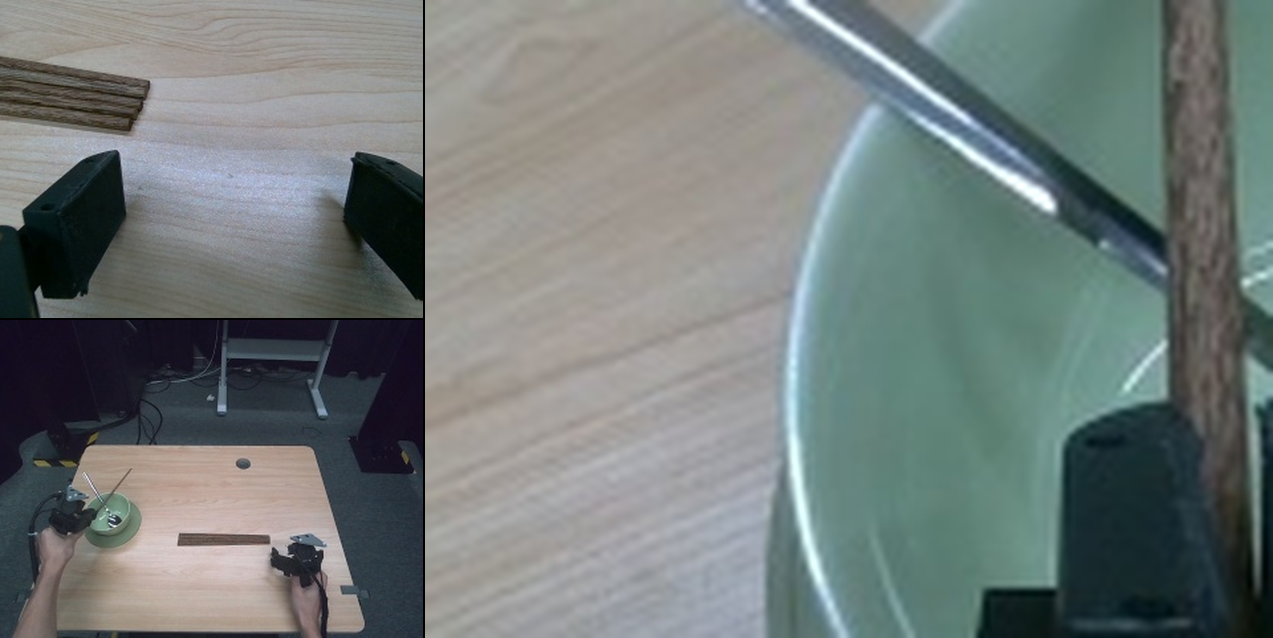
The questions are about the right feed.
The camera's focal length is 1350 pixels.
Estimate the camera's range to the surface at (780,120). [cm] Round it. It's 24 cm away.
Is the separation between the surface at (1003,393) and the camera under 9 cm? Nope
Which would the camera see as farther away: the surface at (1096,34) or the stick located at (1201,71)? I'd go with the surface at (1096,34).
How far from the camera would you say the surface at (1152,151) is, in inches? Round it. I'd estimate 6 in.
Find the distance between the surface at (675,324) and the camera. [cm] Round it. The camera is 22 cm from the surface at (675,324).
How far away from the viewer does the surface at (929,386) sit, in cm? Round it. Around 15 cm.
